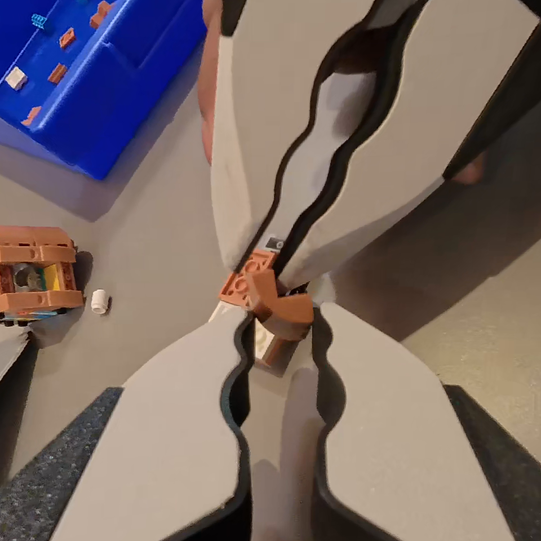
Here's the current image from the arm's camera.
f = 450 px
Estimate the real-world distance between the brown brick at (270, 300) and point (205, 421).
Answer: 0.050 m
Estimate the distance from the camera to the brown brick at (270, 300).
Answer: 0.127 m
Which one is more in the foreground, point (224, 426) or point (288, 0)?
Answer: point (224, 426)
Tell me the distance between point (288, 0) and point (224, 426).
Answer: 0.094 m
